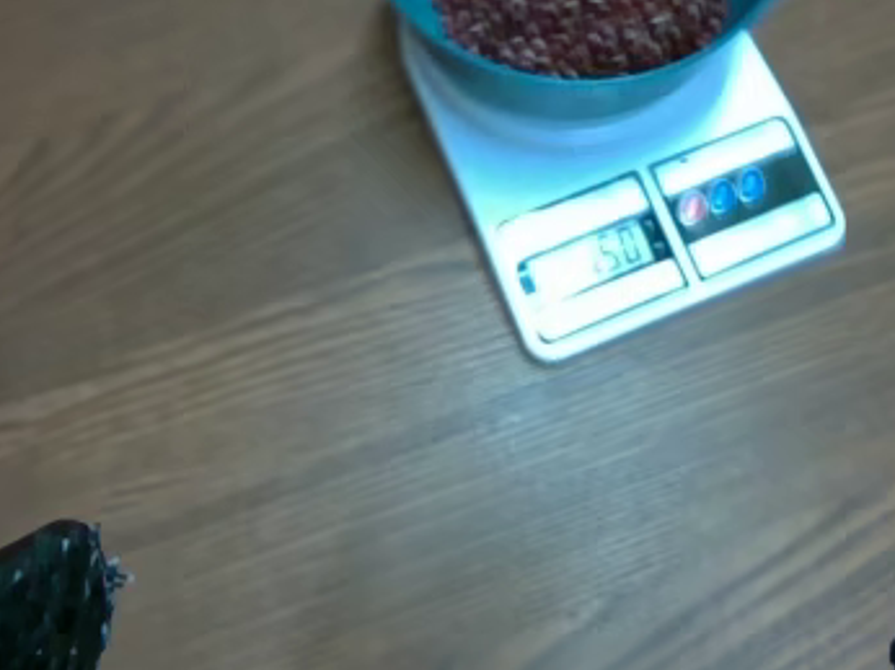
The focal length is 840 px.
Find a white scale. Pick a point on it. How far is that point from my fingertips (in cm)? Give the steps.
Where the fingertips would meet: pixel (508, 571), depth ~ 9.5 cm
White scale: pixel (645, 208), depth ~ 36.8 cm
Forward = object depth - fingertip depth = 36.8 - 9.5 = 27.3 cm
Right of the fingertips ~ 5.7 cm
Down from the fingertips ~ -6.2 cm
Total distance = sqrt(forward**2 + right**2 + down**2) = sqrt(27.3**2 + 5.7**2 + (-6.2)**2) = 28.6 cm
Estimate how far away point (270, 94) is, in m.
0.408
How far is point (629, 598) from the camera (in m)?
0.337
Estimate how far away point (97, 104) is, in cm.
40.6
